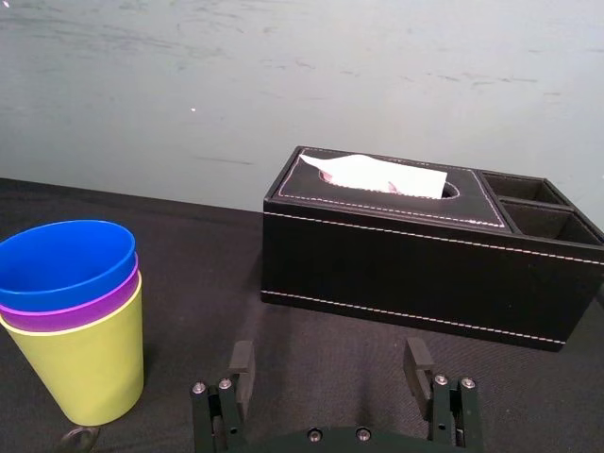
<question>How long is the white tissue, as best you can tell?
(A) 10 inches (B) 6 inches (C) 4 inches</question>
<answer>C</answer>
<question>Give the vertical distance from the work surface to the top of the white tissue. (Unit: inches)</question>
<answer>4 inches</answer>
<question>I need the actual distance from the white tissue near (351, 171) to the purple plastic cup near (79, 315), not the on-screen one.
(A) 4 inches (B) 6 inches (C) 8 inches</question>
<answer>C</answer>
